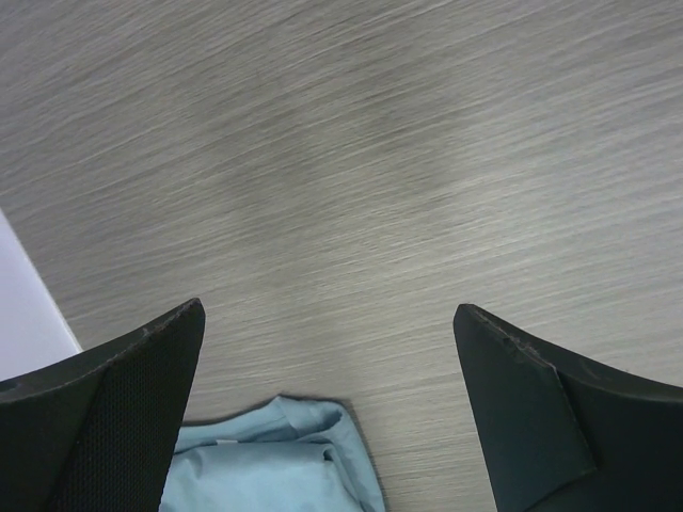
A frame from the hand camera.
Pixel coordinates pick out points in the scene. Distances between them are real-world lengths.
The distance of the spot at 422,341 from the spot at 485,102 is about eighteen centimetres.
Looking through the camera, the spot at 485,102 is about twenty-six centimetres away.
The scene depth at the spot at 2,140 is thirty-four centimetres.
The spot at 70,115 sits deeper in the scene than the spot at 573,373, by twenty-four centimetres.
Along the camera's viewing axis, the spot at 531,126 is twenty-six centimetres out.
